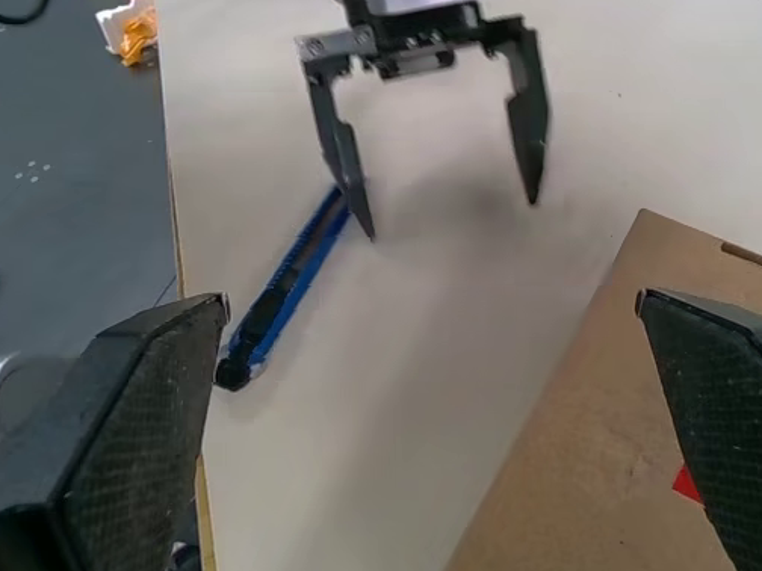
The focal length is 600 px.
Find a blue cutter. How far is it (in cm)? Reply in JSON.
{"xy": [262, 325], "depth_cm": 22.3}
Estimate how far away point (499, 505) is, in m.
0.147
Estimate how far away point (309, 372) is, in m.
0.227
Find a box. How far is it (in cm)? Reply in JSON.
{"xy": [581, 533], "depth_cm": 14.0}
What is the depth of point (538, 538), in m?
0.140
